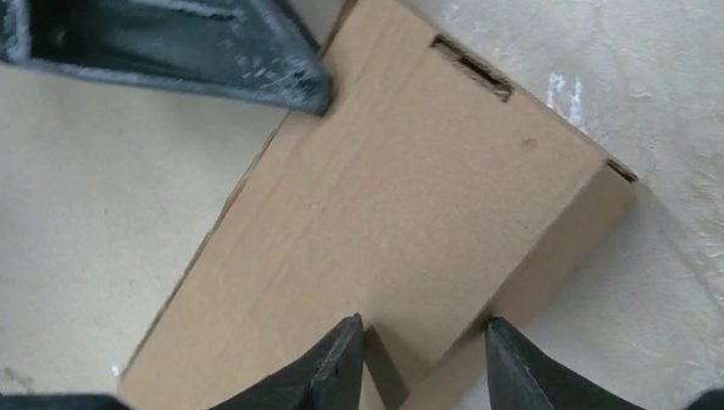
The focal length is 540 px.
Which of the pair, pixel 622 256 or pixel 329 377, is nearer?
pixel 329 377

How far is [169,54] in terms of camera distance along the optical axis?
166mm

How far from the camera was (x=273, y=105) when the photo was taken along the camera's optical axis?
0.553 feet

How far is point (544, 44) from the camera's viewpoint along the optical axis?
0.185 m

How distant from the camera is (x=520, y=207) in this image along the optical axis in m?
0.132

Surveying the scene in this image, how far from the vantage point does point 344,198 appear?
16.4 centimetres

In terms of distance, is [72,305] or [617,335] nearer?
[617,335]

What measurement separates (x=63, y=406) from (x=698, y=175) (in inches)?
7.07

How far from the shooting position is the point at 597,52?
176 millimetres

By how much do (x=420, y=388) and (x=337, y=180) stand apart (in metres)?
0.066

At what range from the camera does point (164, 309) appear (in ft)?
0.686

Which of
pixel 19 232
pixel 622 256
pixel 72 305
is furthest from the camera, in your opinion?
pixel 19 232

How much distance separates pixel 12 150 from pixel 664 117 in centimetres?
34.3

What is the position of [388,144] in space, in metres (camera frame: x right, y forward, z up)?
(0.008, 0.156, 0.017)

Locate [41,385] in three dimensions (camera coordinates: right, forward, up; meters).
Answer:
(-0.182, 0.326, -0.104)

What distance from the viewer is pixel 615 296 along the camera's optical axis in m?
0.174

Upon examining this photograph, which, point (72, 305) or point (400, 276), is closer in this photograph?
point (400, 276)

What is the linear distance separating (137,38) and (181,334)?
0.102 m

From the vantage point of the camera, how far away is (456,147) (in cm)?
14.3

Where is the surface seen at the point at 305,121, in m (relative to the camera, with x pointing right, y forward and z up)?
(-0.017, 0.175, 0.027)

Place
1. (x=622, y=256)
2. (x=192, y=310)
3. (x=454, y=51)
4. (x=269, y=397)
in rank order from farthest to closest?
(x=192, y=310)
(x=622, y=256)
(x=454, y=51)
(x=269, y=397)

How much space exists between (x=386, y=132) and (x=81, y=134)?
21.4cm

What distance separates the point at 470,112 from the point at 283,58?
0.193 feet
